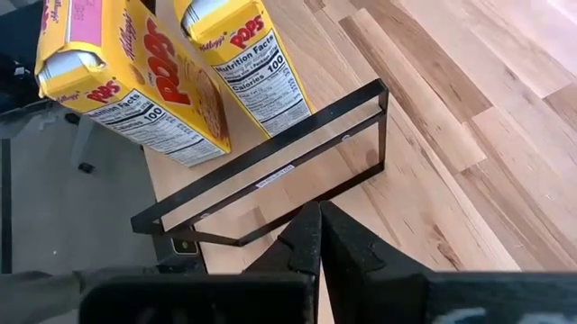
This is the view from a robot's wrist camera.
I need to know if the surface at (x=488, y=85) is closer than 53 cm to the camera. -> yes
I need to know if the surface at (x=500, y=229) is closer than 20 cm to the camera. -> no
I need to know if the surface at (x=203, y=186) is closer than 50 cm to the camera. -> yes
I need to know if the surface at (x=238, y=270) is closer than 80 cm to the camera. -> yes
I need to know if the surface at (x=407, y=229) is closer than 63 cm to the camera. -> yes
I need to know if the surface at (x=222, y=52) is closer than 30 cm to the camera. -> yes
